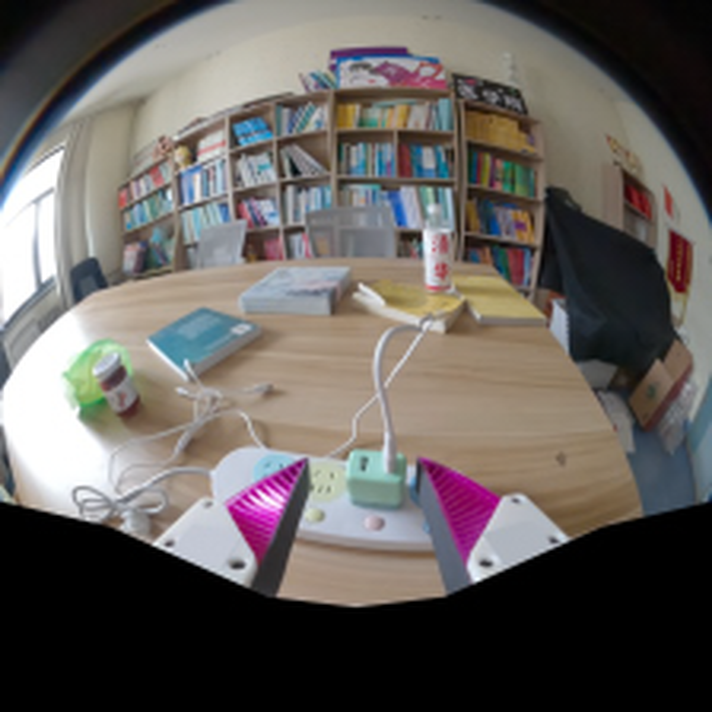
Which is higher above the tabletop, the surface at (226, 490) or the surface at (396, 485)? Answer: the surface at (396, 485)
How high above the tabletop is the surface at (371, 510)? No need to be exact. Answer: 0.03 m
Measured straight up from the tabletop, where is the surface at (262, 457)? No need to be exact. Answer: 0.03 m
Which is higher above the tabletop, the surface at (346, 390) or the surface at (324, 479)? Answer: the surface at (324, 479)
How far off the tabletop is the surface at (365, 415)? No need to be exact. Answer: 0.00 m
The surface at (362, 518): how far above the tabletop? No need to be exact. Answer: 0.03 m
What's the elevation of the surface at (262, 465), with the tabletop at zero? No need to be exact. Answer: 0.03 m
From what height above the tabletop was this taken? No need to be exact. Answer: 0.24 m
